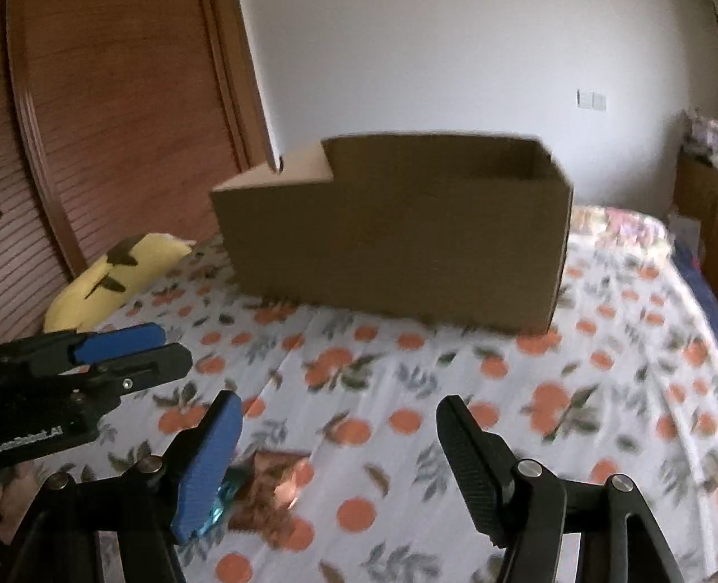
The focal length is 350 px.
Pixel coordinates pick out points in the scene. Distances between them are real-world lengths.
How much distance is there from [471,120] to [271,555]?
196.4cm

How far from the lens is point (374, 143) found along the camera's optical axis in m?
0.443

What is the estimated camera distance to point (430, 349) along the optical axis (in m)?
0.257

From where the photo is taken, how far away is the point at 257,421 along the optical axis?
8.50 inches

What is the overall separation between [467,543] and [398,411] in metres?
0.098

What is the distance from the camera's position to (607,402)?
0.182 m

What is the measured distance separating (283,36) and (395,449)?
2.266 meters

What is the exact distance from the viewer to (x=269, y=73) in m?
1.829

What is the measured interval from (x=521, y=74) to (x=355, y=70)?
91.8 cm

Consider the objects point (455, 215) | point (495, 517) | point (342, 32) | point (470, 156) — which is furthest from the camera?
point (342, 32)

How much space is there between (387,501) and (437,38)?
1.980 m

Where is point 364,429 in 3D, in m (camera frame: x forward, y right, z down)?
(0.203, 0.004, 0.086)

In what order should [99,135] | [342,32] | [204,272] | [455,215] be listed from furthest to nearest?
[342,32]
[99,135]
[204,272]
[455,215]

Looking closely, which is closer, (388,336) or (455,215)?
(455,215)

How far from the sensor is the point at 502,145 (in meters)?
0.376

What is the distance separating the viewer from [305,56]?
170.3 centimetres

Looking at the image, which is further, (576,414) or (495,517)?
(576,414)

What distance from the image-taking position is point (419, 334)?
0.273m

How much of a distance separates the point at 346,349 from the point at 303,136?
2.066 metres

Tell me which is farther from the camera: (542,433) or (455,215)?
(455,215)

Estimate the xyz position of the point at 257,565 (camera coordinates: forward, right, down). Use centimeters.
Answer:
(12.9, -5.0, 13.9)

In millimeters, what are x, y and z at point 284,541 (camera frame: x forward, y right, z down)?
(142, -37, 130)

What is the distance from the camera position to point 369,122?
184.4 centimetres
